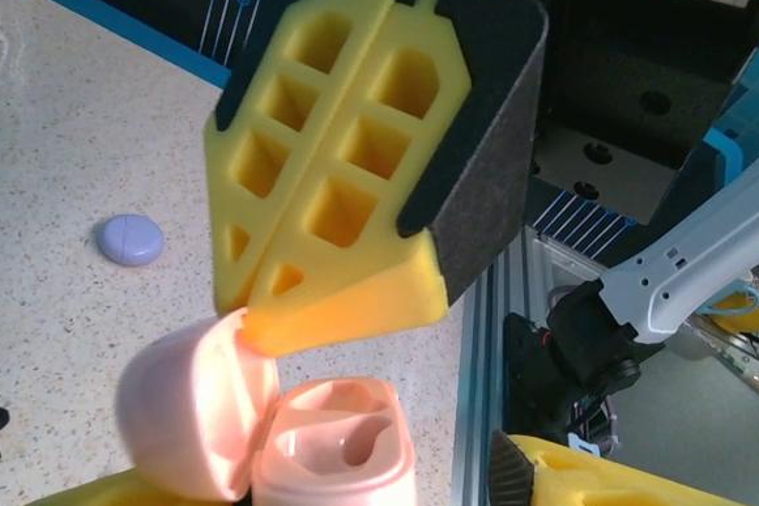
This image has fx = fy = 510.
(1) Which image direction, right or left, takes a centred tool away from the lid?
Solution: right
(2) Does the left half of the photo contain less or more of the lid than the right half?
Solution: more
